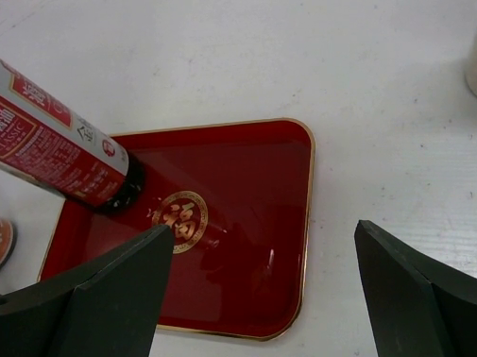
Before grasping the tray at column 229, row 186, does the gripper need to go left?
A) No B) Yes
B
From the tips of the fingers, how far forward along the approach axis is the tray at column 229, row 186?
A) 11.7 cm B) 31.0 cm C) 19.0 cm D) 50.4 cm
A
